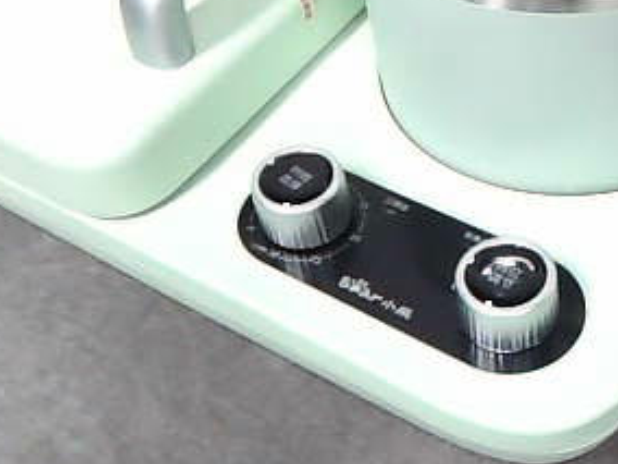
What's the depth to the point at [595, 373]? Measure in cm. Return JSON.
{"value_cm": 29.8}
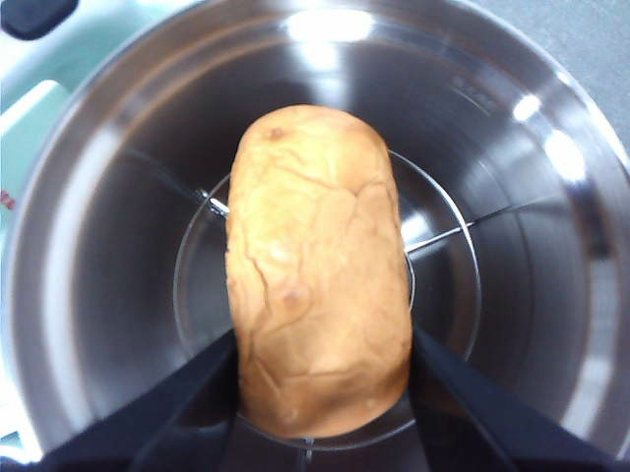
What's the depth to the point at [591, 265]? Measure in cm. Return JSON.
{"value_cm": 12.5}
